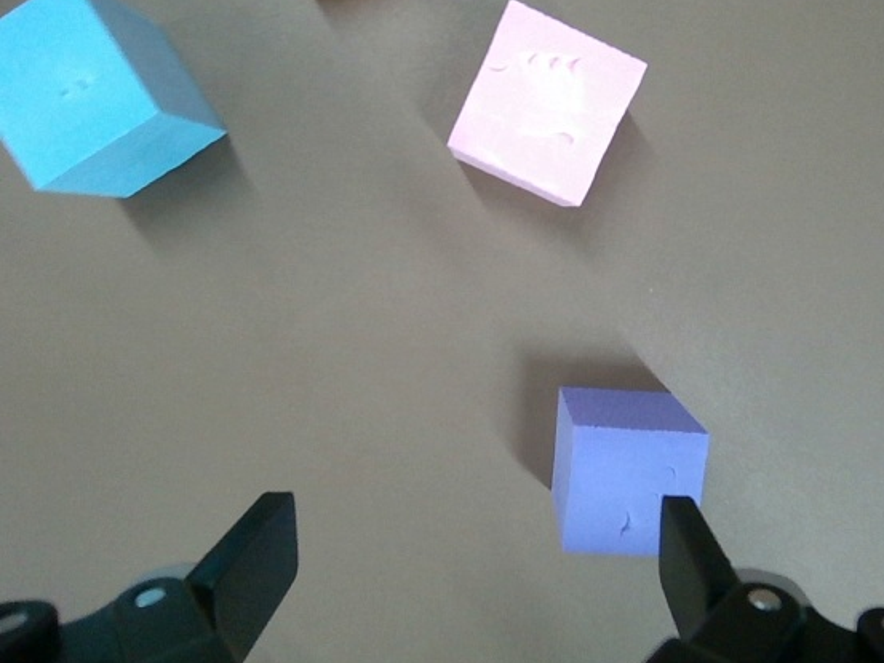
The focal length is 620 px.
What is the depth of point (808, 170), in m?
0.311
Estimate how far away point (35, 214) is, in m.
0.303
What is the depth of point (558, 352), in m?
0.321
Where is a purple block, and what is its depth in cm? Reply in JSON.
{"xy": [630, 448], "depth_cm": 26.7}
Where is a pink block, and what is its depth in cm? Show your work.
Position in the image: (552, 90)
Edge pixels: (508, 181), (579, 32)
Apparent size = sqrt((579 - 508)**2 + (181 - 32)**2) = 165 px
Physical size ~ 6.4 cm
Depth = focal length * physical size / apparent size = 620 * 6.4 / 165 = 24.0 cm
